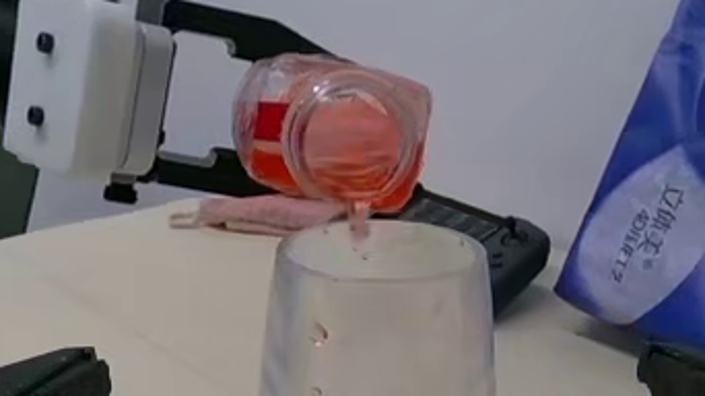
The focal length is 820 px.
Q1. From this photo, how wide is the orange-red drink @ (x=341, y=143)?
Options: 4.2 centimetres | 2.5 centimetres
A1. 4.2 centimetres

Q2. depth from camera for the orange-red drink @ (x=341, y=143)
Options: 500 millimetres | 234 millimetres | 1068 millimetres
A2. 234 millimetres

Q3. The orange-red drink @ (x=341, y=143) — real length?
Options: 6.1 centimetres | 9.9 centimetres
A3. 6.1 centimetres

